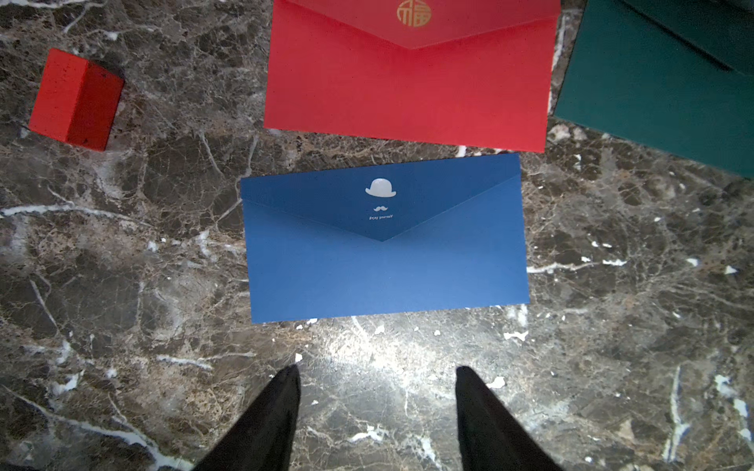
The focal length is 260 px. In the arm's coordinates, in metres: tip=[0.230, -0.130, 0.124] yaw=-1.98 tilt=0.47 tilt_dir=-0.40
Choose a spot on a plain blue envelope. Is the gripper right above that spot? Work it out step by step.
Plain blue envelope: at (399, 238)
Where the gripper would land: (371, 296)
Gap right in the picture ≈ 0.023 m
Gap up in the picture ≈ 0.044 m
Picture right, in the arm's axes = (cos(yaw), sin(yaw)) = (cos(-1.98), sin(-1.98)) = (-0.398, -0.917)
Picture up, in the arm's axes = (-sin(yaw), cos(yaw)) = (0.917, -0.398)
Move = gap right × picture right + gap up × picture up = 0.023 × (-0.398, -0.917) + 0.044 × (0.917, -0.398) = (0.031, -0.039) m
Target = tip + move = (0.230, -0.130) + (0.031, -0.039) = (0.261, -0.169) m
Length of the move = √(0.031² + (-0.039)²) = 0.050 m
Lined up (within 0.02 m)? 0.050 ≥ 0.02, so no
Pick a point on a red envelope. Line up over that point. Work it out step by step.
Red envelope: at (430, 71)
Where the gripper would land: (371, 296)
Gap right in the picture ≈ 0.048 m
Gap up in the picture ≈ 0.166 m
Picture right, in the arm's axes = (cos(yaw), sin(yaw)) = (cos(-1.98), sin(-1.98)) = (-0.398, -0.917)
Picture up, in the arm's axes = (-sin(yaw), cos(yaw)) = (0.917, -0.398)
Move = gap right × picture right + gap up × picture up = 0.048 × (-0.398, -0.917) + 0.166 × (0.917, -0.398) = (0.133, -0.110) m
Target = tip + move = (0.230, -0.130) + (0.133, -0.110) = (0.363, -0.240) m
Length of the move = √(0.133² + (-0.110)²) = 0.173 m
Already lined up (within 0.02 m)? 0.173 ≥ 0.02, so no
